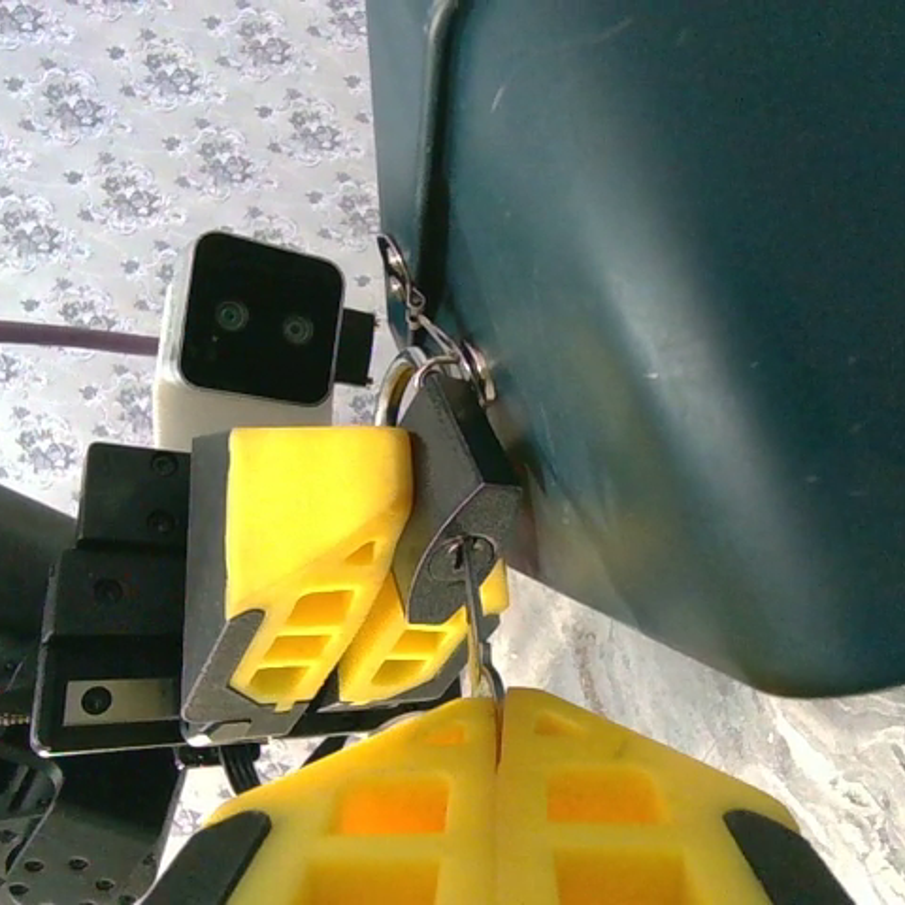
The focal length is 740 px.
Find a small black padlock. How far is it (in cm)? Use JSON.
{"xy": [468, 485], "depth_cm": 10.8}
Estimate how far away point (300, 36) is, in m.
0.672
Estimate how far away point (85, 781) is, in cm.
23.1
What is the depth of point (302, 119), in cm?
67.5
